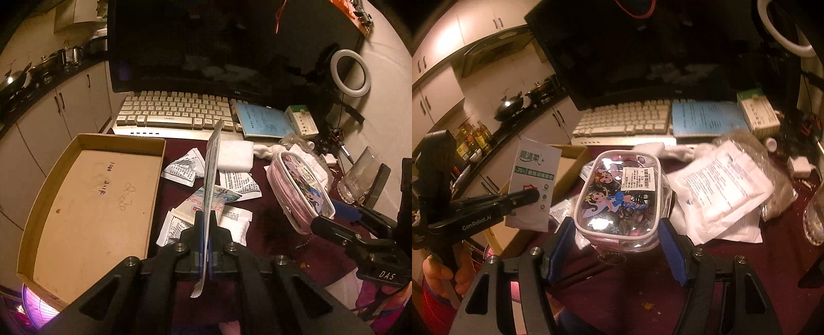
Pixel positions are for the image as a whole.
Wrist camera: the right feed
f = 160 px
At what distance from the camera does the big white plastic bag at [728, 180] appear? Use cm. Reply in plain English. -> The camera is 17.2 centimeters from the big white plastic bag at [728, 180].
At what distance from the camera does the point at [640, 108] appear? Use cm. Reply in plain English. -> The camera is 40.6 centimeters from the point at [640, 108].
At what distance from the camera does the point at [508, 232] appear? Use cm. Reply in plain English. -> The camera is 28.5 centimeters from the point at [508, 232].
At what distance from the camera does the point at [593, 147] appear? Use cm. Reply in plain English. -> The camera is 41.9 centimeters from the point at [593, 147].
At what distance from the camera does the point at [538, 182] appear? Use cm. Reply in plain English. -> The camera is 18.8 centimeters from the point at [538, 182].
